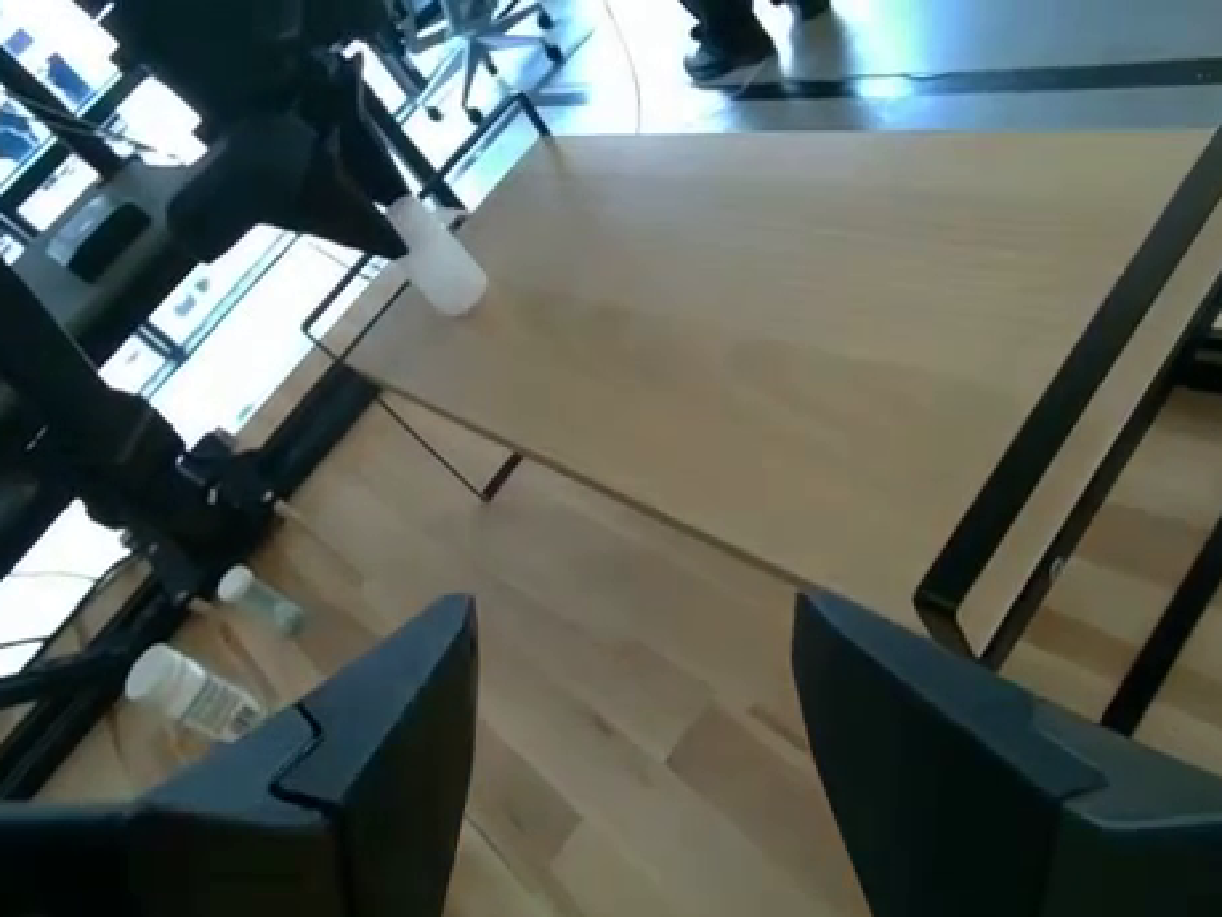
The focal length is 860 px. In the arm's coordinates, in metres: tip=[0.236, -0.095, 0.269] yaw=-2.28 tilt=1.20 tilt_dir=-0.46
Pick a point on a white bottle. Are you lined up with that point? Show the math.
White bottle: at (447, 275)
Spot straight below the gripper: below the image
Error right in the image ≈ -0.147 m
Error up in the image ≈ 0.325 m
Image right, in the arm's axes = (cos(yaw), sin(yaw)) = (cos(-2.28), sin(-2.28)) = (-0.651, -0.759)
Image up, in the arm's axes = (-sin(yaw), cos(yaw)) = (0.759, -0.651)
Move = error right · image right + error up · image up = -0.147 · (-0.651, -0.759) + 0.325 · (0.759, -0.651) = (0.342, -0.100) m
Goal = tip + move = (0.236, -0.095) + (0.342, -0.100) = (0.578, -0.195) m
Distance to move = √(0.342² + (-0.100)²) = 0.356 m
Lined up (within 0.02 m)? 0.356 ≥ 0.02, so no
